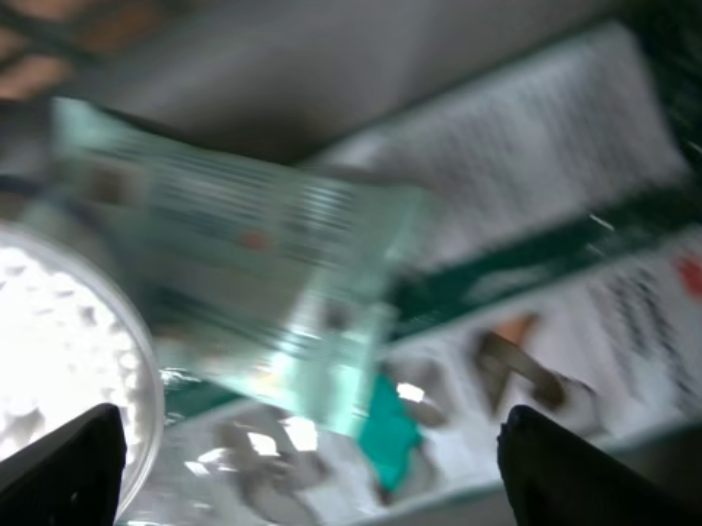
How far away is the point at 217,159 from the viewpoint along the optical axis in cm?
16.1

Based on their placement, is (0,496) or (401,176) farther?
(401,176)

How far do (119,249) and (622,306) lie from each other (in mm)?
172

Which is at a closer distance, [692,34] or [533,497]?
[533,497]

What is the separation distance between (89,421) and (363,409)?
0.340 ft

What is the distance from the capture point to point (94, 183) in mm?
164

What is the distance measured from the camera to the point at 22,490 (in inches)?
2.38

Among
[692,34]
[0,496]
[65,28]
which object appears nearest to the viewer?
[0,496]

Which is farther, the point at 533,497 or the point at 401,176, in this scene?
the point at 401,176

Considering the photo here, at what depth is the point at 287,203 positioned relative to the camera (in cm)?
15.7

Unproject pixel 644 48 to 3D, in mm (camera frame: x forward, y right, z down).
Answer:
(156, 91, -67)

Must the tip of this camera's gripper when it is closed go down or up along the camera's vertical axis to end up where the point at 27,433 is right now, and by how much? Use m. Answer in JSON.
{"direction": "down", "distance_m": 0.018}

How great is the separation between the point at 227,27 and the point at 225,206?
6.5 cm

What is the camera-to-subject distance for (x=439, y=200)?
6.40 inches

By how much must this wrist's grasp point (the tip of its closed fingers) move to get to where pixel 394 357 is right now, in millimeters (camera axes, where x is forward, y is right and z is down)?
(71, 24, -1)

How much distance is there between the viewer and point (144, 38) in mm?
158

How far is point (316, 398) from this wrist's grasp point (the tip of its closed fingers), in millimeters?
64

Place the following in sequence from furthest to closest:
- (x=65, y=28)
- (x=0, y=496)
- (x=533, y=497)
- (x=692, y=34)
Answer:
(x=692, y=34) → (x=65, y=28) → (x=533, y=497) → (x=0, y=496)

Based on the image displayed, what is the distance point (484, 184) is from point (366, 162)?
0.131 feet

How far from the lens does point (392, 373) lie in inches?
6.55

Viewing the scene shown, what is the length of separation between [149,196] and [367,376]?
0.099 m

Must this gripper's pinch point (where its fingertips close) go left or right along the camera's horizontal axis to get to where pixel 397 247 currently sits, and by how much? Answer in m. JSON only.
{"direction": "right", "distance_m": 0.025}

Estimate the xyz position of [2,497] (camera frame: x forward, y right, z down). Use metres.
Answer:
(0.057, -0.045, 0.030)

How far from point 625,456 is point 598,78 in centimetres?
12.7

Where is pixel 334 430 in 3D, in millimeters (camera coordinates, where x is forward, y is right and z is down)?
(166, -6, 59)

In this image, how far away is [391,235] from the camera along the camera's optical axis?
0.160m

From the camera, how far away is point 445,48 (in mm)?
161
